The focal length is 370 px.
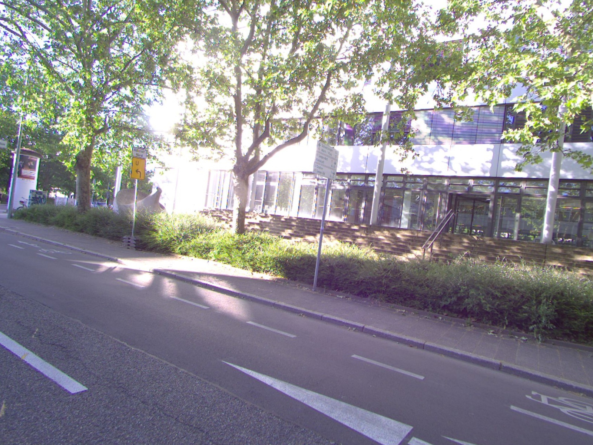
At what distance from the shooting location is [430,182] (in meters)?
25.3

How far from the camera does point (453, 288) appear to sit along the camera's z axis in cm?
754

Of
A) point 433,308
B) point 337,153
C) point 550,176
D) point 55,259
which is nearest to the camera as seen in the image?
point 433,308

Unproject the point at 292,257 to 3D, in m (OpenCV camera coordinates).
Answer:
(-0.11, 0.97, 10.31)

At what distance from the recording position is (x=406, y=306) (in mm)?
8161

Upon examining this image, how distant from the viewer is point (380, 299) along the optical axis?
8444 mm

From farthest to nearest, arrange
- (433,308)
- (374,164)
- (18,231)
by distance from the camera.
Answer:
1. (374,164)
2. (18,231)
3. (433,308)

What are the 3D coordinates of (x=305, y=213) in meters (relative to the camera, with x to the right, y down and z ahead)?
(0.71, -0.65, 26.40)

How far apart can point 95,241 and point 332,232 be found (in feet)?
33.6

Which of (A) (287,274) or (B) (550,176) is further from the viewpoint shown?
(B) (550,176)

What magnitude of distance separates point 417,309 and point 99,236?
13.3 meters

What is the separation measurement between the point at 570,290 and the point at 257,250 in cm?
790

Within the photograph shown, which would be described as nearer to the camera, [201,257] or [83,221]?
[201,257]

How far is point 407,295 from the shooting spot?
26.9 ft

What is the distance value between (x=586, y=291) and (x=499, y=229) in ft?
42.4

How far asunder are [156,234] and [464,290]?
33.6 feet

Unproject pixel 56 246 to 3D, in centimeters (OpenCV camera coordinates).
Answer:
(-825, 79, 1309)

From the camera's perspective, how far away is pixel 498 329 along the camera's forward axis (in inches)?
272

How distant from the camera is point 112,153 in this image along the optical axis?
23423mm

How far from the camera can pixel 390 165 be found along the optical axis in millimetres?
21971

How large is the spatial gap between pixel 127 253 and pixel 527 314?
38.3 feet

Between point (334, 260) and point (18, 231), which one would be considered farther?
point (18, 231)

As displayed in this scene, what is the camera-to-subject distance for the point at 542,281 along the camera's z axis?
703 cm
